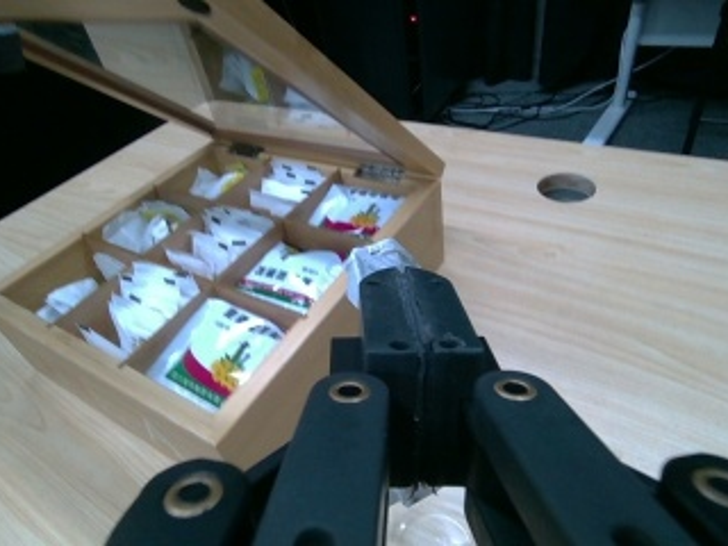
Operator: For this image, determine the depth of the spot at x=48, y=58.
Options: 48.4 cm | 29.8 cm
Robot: 29.8 cm
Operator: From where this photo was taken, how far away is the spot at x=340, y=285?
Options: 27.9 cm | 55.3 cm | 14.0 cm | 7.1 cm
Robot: 27.9 cm
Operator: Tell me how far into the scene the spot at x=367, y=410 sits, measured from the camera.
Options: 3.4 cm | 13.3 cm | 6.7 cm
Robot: 6.7 cm
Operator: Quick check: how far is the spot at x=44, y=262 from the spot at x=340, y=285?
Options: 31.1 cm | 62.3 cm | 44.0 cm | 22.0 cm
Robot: 22.0 cm
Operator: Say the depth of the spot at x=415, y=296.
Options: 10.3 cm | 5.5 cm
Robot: 10.3 cm
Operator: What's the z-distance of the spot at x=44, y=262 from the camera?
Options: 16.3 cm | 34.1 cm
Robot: 34.1 cm
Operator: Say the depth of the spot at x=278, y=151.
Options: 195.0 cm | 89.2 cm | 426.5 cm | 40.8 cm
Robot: 40.8 cm
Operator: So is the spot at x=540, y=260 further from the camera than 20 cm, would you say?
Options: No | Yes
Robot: Yes
